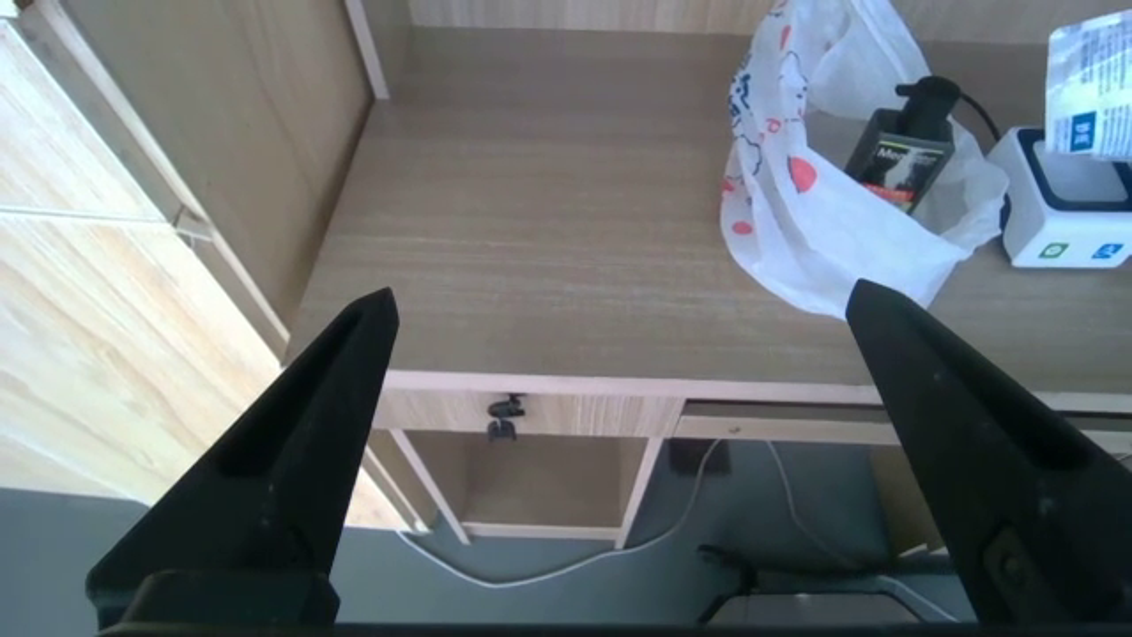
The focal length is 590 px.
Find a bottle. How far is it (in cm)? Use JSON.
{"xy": [906, 137], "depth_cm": 43.9}
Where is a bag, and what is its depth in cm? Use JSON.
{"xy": [814, 195], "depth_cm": 41.5}
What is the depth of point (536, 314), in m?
0.455
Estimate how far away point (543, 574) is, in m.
1.012
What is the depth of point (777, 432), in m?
0.529
